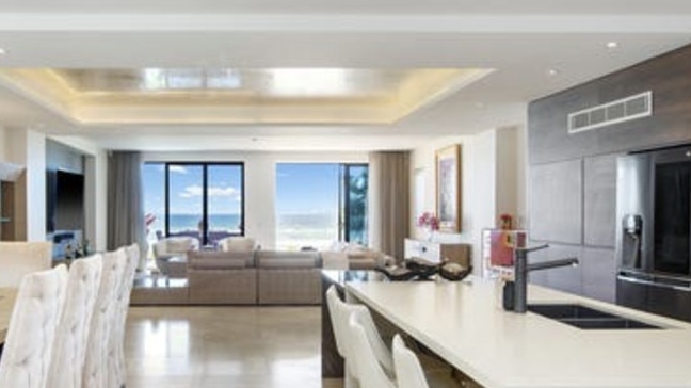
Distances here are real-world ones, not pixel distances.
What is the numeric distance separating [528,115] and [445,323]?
5004 mm

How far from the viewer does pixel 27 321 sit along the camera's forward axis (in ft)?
6.54

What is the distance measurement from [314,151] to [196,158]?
235cm

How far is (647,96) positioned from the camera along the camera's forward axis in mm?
5107

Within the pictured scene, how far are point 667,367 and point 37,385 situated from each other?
2089 mm

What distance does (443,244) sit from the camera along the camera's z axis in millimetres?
10051

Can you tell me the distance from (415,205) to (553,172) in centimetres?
599

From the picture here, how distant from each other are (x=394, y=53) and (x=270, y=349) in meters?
2.81

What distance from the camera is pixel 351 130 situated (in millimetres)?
8824

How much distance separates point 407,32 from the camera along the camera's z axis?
4.25 metres

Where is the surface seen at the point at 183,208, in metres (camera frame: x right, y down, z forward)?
(-3.34, 0.30, 12.47)

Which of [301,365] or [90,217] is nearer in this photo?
[301,365]

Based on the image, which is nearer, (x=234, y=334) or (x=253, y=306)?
(x=234, y=334)

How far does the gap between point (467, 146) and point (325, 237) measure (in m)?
3.92

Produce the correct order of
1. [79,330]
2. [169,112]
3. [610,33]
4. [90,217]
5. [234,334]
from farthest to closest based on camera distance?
1. [90,217]
2. [169,112]
3. [234,334]
4. [610,33]
5. [79,330]

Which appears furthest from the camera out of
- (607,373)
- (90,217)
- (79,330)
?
(90,217)

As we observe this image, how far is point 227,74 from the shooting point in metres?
6.29

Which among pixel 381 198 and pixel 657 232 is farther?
pixel 381 198

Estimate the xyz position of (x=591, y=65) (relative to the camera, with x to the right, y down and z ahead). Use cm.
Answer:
(186, -98, 530)

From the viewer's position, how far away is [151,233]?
12316 millimetres

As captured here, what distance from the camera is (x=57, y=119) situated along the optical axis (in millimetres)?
7141

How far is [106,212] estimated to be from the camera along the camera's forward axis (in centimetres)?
1183

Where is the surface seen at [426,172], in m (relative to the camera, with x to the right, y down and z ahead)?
(1.38, -0.36, 11.75)
